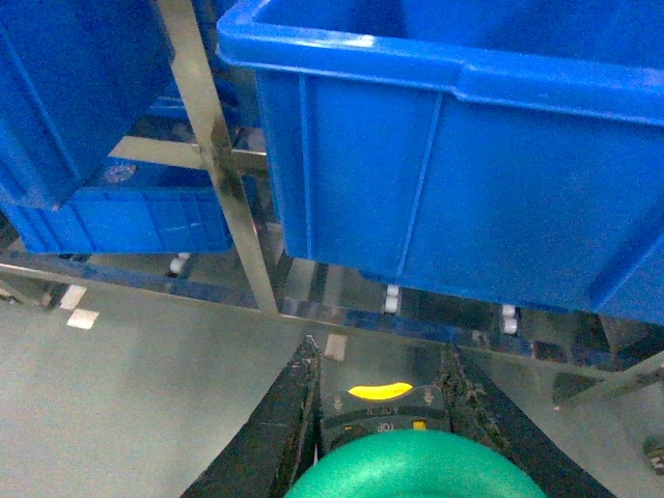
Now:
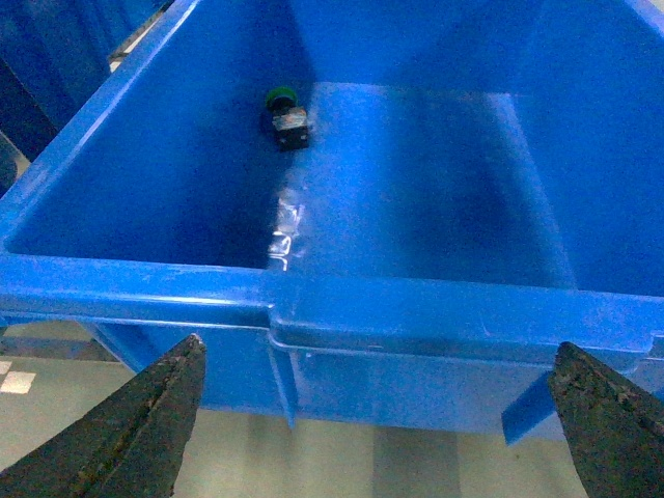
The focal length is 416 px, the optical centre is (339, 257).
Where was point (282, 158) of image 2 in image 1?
hidden
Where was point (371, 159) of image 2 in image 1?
hidden
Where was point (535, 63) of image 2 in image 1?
[623, 31]
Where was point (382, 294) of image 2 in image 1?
[550, 61]
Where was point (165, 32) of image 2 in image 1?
out of view
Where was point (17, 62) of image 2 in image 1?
out of view
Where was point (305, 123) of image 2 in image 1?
hidden
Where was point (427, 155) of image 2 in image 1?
hidden
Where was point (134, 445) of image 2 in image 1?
on the gripper
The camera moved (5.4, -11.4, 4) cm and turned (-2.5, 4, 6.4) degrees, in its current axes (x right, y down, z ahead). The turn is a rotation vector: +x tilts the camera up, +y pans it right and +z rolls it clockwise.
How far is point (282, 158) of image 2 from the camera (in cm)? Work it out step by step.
Match in image 1: hidden, so can't triangulate
Depth by eye ≈ 46.4 cm
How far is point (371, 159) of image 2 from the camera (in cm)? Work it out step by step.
Match in image 1: hidden, so can't triangulate
Depth by eye ≈ 47.0 cm
